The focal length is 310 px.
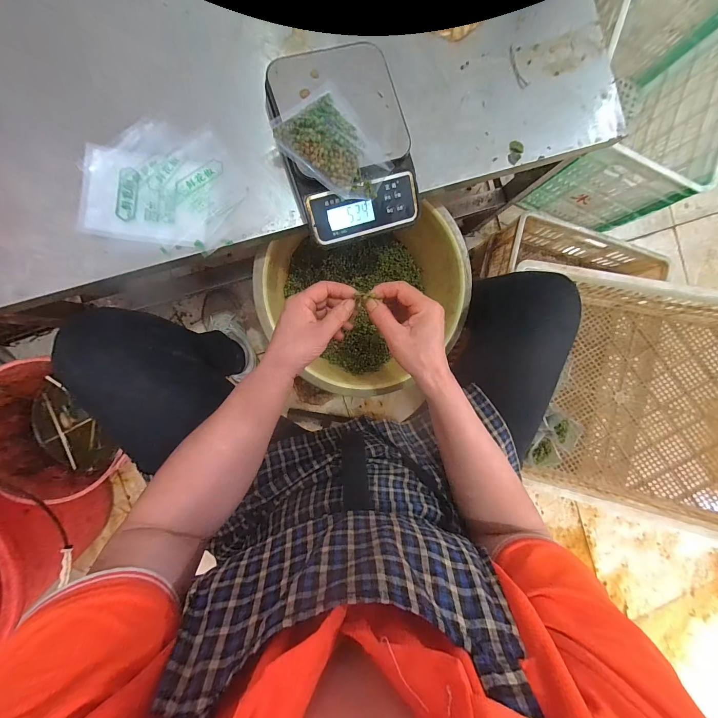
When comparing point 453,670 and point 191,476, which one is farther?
point 191,476

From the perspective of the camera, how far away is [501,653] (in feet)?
0.599

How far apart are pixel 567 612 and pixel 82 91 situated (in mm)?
755

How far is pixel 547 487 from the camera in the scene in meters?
0.617

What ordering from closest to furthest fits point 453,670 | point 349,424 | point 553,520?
point 453,670, point 349,424, point 553,520

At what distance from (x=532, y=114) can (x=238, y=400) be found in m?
0.588

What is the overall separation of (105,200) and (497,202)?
733mm

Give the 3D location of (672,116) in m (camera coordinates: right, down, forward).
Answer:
(0.897, -0.694, 0.894)

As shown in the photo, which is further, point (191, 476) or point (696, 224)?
point (696, 224)

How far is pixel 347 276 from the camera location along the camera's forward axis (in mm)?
635

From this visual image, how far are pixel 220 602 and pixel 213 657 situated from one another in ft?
0.131

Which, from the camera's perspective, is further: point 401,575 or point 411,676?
point 401,575

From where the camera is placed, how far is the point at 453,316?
58.3 centimetres

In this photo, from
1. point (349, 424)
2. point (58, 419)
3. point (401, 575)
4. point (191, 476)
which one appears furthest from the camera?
point (58, 419)

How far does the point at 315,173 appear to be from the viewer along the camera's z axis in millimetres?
355

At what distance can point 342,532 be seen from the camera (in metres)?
0.255

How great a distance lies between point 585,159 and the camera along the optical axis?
29.32 inches

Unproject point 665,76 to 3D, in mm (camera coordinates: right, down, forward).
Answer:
(943, -869, 962)

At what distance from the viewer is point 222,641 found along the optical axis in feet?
0.647

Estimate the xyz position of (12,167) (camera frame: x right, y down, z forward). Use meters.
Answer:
(-0.423, -0.234, 0.381)

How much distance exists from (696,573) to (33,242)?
1.998 meters

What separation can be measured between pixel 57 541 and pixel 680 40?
196.9cm

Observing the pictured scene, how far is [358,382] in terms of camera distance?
0.575 meters
